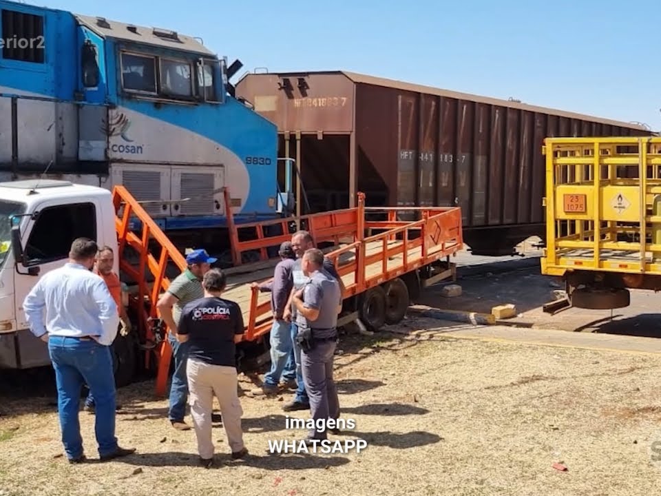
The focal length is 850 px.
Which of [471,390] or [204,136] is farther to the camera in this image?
[204,136]

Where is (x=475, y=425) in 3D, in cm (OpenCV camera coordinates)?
(120, 146, 700)

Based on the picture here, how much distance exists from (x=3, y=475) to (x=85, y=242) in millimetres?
1693

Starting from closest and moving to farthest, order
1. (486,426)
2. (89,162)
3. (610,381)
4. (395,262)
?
1. (486,426)
2. (610,381)
3. (89,162)
4. (395,262)

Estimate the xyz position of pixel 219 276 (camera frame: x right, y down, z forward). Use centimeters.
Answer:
(-78, 20, 595)

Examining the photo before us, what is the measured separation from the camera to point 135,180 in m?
10.3

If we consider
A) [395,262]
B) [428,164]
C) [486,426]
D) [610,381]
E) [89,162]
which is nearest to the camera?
[486,426]

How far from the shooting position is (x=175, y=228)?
10.7 meters

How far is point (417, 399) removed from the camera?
7.87 metres

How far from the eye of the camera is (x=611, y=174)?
40.7 ft

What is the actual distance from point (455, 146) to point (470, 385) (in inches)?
354

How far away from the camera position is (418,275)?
1260cm

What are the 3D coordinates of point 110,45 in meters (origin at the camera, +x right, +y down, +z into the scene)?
(-2.61, -2.41, 10.00)

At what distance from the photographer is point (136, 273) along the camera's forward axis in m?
8.89

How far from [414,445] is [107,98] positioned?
19.1 ft

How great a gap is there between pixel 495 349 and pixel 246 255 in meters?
3.59

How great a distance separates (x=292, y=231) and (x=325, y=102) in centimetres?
334

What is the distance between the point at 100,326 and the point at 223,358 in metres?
0.89

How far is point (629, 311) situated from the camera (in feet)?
47.4

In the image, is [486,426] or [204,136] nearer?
[486,426]

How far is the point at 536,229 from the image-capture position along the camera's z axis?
64.5 feet

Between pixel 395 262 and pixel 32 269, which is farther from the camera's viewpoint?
pixel 395 262

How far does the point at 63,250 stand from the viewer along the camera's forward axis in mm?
8113
